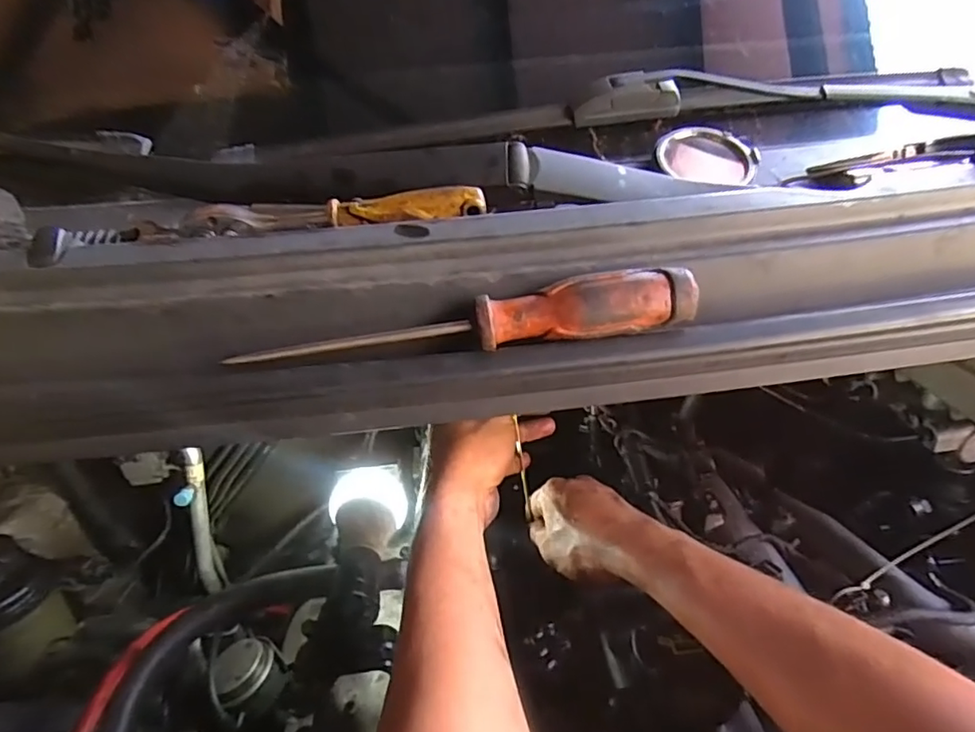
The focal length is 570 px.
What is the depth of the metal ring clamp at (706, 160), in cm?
40.8
